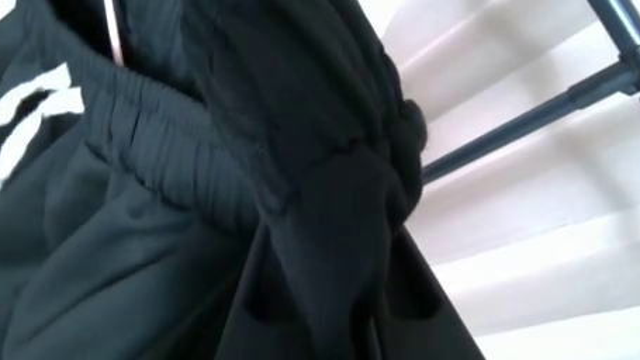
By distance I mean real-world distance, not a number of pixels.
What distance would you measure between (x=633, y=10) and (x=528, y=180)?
1.316 feet

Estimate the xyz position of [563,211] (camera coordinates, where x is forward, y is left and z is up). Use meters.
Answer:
(0.706, -0.366, -0.048)

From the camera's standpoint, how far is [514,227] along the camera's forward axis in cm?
75.9

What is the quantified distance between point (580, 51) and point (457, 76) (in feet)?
0.544

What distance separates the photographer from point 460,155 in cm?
47.3

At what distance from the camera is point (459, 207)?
0.829m

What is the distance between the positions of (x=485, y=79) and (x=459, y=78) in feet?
0.145

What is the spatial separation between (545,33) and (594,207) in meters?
0.260

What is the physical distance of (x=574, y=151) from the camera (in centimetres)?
67.9

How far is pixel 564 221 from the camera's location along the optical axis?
709 millimetres

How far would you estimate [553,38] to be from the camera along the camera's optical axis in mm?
617

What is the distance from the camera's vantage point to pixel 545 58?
2.046ft

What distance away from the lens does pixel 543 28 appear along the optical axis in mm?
625

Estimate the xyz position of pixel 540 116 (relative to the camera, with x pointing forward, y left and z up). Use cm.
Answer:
(42.3, -19.8, 5.7)

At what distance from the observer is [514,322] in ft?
2.720

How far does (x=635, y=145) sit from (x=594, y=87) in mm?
308

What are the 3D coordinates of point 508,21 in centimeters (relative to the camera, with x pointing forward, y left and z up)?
(65.9, -26.2, 22.1)

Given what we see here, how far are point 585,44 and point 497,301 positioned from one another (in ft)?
1.501
